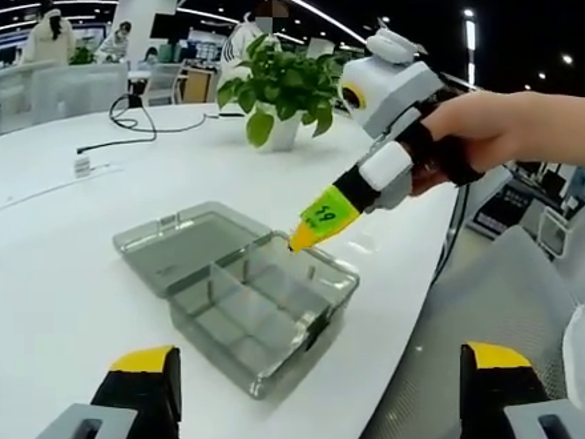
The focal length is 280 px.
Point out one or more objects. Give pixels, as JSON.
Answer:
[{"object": "box", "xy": [245, 295]}]

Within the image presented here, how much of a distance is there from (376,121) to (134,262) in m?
0.272

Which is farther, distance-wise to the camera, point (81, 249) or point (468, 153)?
point (81, 249)

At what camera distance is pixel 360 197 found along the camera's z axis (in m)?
0.189

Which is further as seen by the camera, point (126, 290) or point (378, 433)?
point (126, 290)

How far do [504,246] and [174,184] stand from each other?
1.755 feet

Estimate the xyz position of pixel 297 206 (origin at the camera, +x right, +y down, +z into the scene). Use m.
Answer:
(0.008, -0.023, 0.509)

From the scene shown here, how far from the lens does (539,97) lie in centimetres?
14.8

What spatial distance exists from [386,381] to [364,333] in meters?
0.063

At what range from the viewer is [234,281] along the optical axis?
0.244 metres

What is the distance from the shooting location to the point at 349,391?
0.215m

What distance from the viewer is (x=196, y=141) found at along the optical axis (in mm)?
720

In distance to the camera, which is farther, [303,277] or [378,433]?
[303,277]

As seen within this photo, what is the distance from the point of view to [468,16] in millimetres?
2768

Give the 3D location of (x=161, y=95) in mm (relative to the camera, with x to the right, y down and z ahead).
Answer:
(-1417, -1317, 2548)

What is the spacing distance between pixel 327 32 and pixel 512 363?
594.8cm

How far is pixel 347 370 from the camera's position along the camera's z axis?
23.6 centimetres

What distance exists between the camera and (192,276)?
0.247 m
